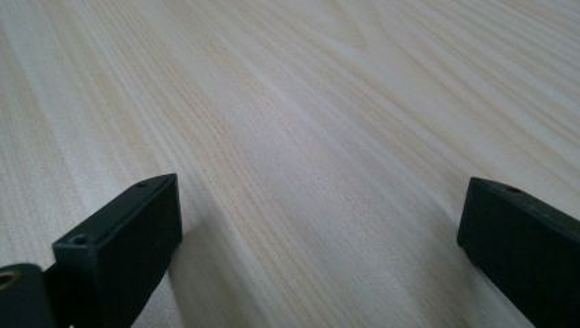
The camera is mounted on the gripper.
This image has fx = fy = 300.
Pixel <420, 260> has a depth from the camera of 3.7in.
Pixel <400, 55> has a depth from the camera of 5.4in.
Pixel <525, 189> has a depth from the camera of 4.2in.
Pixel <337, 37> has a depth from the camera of 5.6in.
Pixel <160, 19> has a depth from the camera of 5.9in.
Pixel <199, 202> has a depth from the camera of 4.1in.
